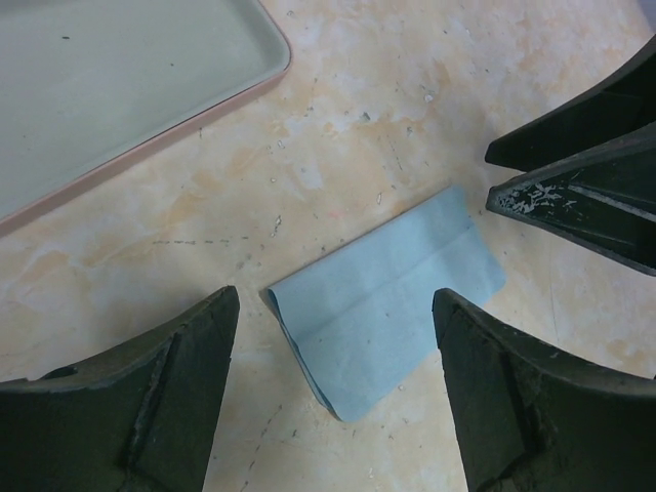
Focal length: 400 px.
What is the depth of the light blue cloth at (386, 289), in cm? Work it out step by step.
Actual size ≈ 6.9 cm
Edges: (359, 239), (424, 357)
Size in the image = √((424 − 359)² + (357 − 239)²) = 135 px
Distance = focal length × actual size ÷ size in the image = 400 × 6.9 ÷ 135 = 20.4 cm
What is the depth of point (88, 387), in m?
0.062
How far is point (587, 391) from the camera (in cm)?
5.7
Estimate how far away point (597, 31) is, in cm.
40.9
